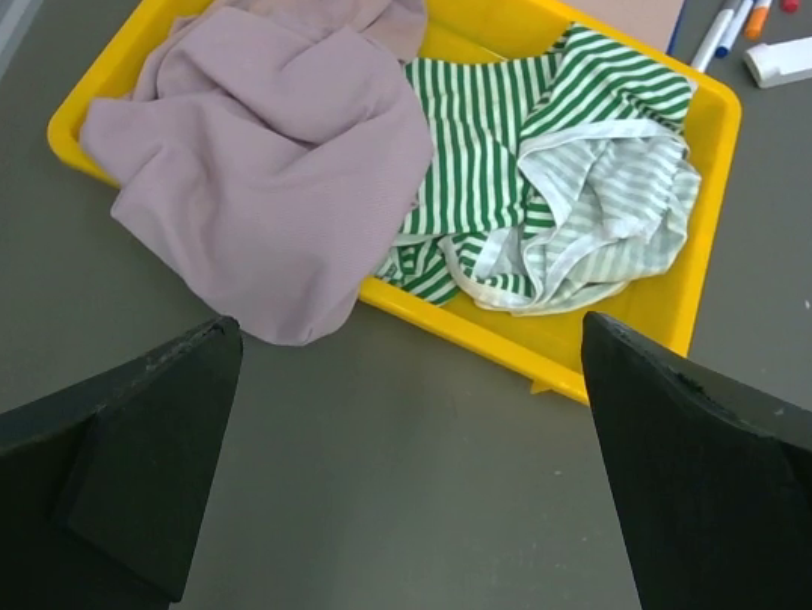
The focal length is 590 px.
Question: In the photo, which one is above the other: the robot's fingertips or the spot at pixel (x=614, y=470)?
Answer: the robot's fingertips

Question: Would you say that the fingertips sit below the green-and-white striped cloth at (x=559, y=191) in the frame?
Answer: yes

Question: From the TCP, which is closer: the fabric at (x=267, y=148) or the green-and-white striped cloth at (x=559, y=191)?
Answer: fabric

